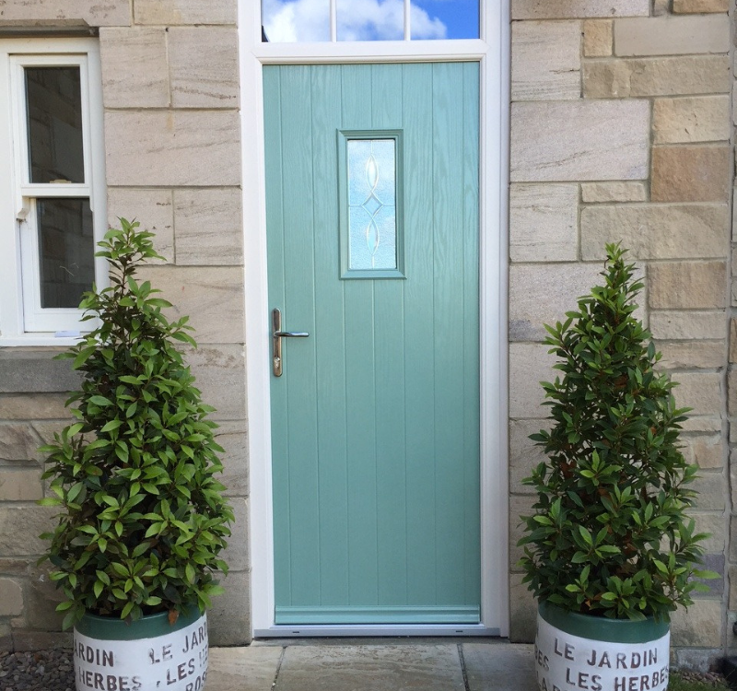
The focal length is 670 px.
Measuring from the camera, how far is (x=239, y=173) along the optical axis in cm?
265

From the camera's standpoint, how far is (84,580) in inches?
85.7

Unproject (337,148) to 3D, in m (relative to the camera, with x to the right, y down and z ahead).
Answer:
(-0.13, -0.81, 2.75)

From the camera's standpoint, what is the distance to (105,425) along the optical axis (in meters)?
2.15

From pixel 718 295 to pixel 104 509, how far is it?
7.85 ft

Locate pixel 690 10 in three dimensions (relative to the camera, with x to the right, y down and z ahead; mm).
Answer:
(1233, -1283, 2562)

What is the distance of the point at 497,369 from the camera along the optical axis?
2754mm

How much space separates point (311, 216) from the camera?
277cm

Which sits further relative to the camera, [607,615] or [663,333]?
[663,333]

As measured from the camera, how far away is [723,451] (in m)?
2.66

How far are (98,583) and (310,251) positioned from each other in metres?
1.45

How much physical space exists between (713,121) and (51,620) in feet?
10.9

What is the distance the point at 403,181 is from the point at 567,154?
0.66m

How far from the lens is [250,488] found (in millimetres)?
2771

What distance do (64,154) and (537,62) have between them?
6.45 feet

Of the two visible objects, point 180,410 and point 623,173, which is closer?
point 180,410

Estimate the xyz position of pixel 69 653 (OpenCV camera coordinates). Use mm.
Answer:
(-1234, 1272, 2762)

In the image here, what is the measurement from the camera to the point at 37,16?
2.60 m

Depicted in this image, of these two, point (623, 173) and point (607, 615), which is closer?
point (607, 615)

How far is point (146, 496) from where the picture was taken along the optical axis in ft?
7.28

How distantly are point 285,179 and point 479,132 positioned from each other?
815 mm
